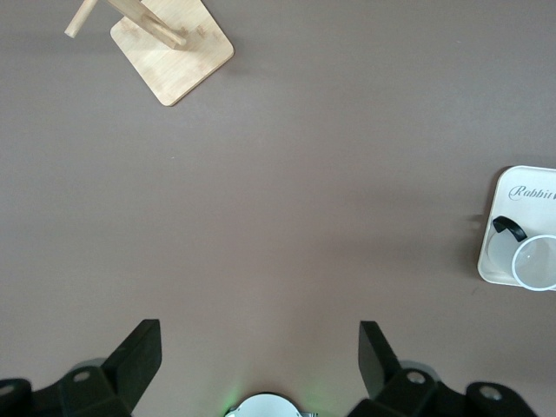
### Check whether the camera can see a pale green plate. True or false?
false

### Locate the cup and estimate the distance from the camera (metres). It may not be in the frame, in which case answer 'none'.
[537, 258], 0.612 metres

### At which pixel can you see the tray, and how far away, in metres? It may not be in the frame, in which case answer 'none'.
[491, 265], 0.625 metres

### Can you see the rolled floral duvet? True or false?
false

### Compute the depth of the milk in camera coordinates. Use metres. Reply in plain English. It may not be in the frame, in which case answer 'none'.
none

